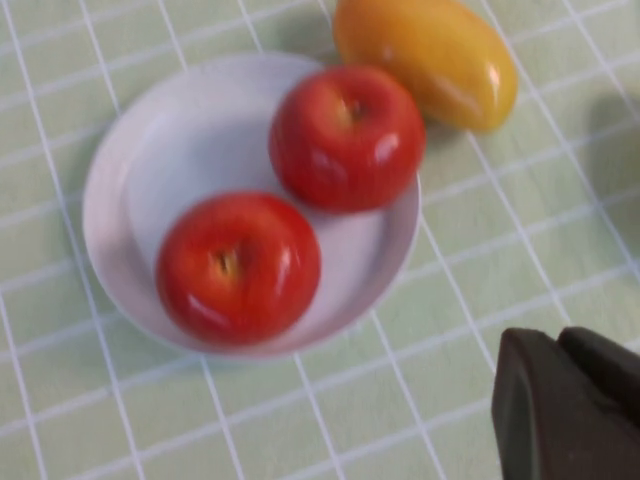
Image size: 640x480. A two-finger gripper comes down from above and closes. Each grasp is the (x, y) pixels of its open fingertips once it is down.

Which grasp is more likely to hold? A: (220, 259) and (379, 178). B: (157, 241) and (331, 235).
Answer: B

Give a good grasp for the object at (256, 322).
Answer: [[162, 325], [319, 225]]

